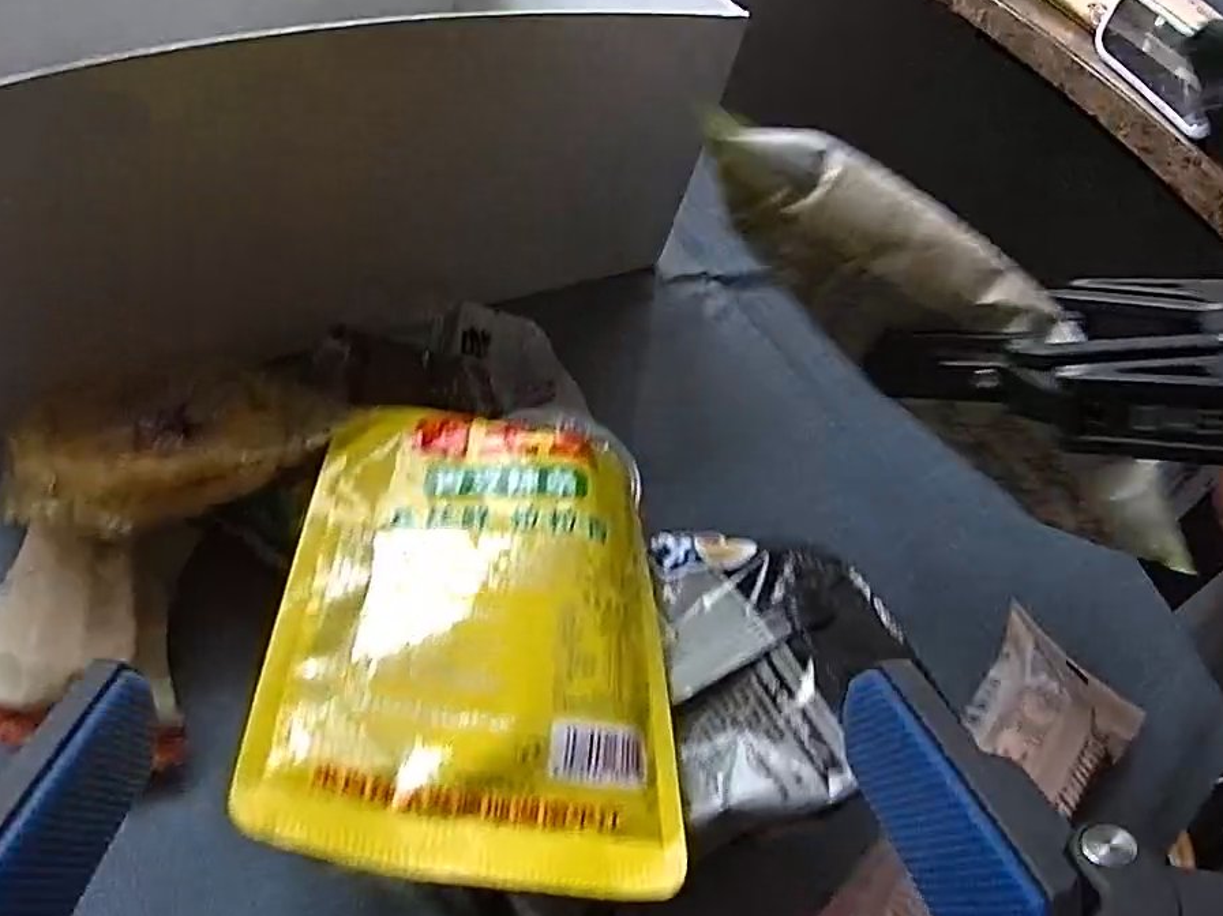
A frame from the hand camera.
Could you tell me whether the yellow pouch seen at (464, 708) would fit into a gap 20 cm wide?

Yes.

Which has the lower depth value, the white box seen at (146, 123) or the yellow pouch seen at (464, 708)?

The yellow pouch is nearer the lens.

